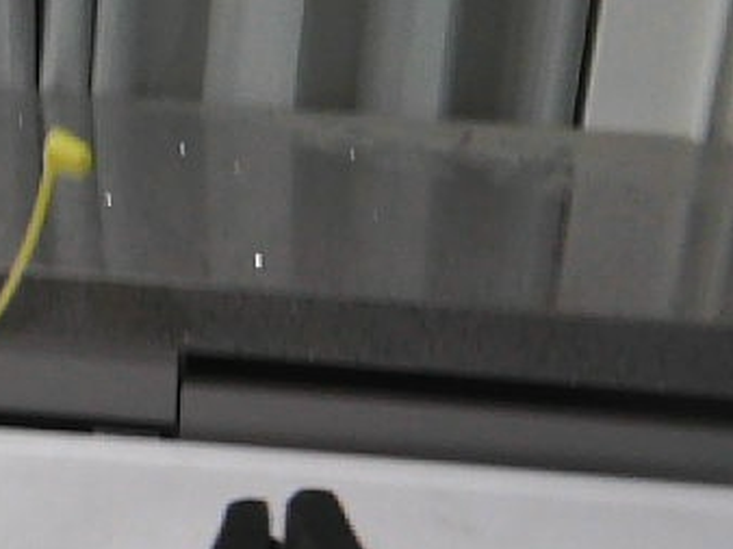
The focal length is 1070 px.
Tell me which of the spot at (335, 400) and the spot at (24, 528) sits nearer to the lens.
the spot at (24, 528)

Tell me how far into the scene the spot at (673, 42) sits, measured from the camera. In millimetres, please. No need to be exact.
approx. 1134 mm

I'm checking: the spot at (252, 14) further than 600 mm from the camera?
yep

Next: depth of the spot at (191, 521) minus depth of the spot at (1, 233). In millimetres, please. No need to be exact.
approx. -108 mm

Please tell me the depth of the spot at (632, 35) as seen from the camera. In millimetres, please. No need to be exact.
approx. 1137 mm

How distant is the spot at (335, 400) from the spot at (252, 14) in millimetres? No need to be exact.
approx. 653 mm

